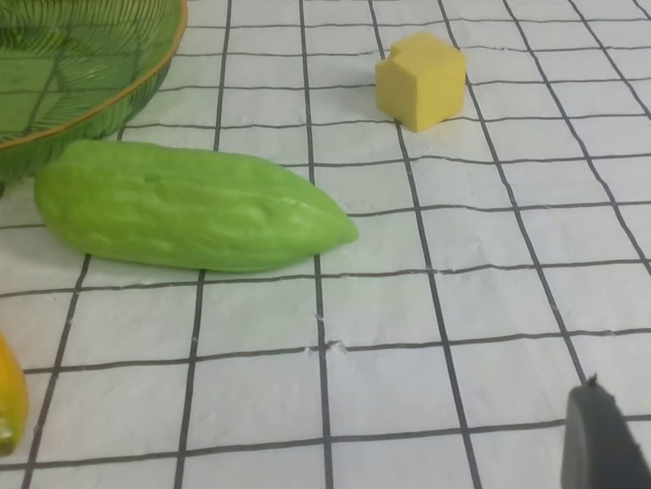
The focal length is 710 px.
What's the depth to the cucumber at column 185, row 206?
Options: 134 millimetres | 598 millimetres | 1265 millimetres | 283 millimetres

283 millimetres

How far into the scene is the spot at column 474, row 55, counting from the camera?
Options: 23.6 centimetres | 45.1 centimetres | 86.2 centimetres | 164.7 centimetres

45.1 centimetres

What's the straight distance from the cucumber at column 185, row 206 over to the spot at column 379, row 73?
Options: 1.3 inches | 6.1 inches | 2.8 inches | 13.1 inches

6.1 inches

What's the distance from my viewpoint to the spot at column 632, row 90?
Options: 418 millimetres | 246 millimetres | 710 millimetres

418 millimetres

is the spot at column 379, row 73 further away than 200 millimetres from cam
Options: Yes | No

Yes

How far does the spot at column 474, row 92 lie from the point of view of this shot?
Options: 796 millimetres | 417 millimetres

417 millimetres

